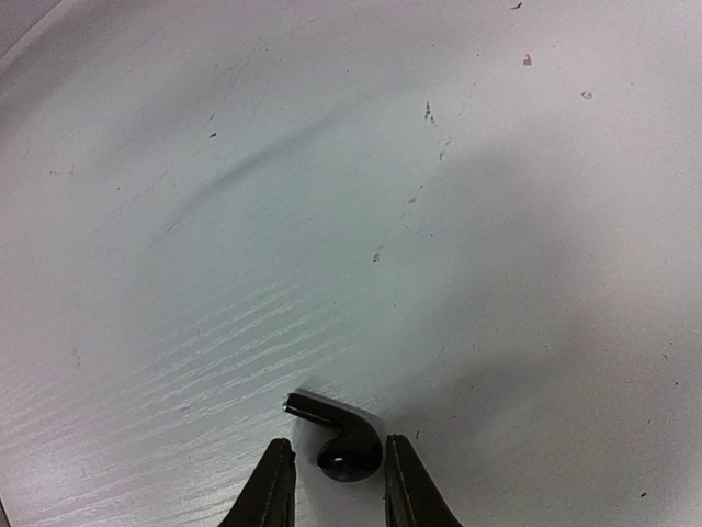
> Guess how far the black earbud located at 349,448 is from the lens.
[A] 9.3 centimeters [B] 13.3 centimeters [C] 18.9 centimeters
[A]
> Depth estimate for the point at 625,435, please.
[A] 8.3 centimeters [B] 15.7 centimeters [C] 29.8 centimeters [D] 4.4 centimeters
[A]
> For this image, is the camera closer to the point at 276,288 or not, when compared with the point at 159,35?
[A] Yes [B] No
[A]
